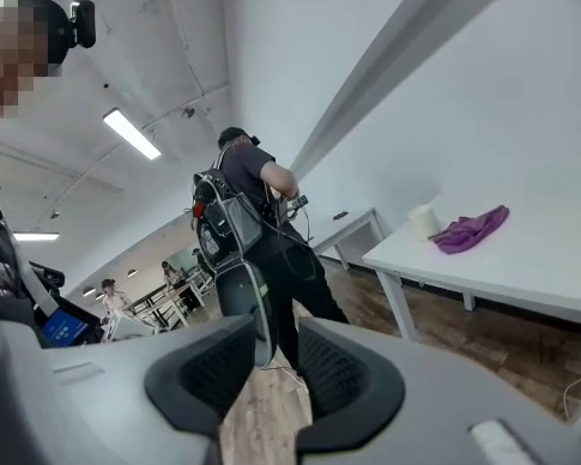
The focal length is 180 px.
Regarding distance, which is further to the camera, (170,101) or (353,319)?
(170,101)

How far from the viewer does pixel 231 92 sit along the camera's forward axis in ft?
7.40

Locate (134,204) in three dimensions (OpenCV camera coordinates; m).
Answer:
(-3.437, -0.617, 3.168)

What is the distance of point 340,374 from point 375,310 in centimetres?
157.4

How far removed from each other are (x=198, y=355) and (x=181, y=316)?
4211mm

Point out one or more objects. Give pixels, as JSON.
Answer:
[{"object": "cloth", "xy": [468, 229]}]

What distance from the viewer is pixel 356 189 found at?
1421mm

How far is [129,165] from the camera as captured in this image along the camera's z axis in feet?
8.36

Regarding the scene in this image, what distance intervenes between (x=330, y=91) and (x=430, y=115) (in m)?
0.55

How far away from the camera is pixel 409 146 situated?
0.80 meters

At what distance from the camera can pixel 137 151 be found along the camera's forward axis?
234.6 cm

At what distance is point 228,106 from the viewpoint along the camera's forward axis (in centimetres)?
251.7

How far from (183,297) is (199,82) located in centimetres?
439.6

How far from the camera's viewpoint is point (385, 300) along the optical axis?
1.41 metres

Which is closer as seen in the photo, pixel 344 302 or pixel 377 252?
pixel 377 252

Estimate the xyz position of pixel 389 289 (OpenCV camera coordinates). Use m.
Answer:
(0.380, 0.217, 0.633)

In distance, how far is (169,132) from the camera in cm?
237.9

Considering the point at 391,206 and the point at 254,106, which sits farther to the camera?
the point at 254,106
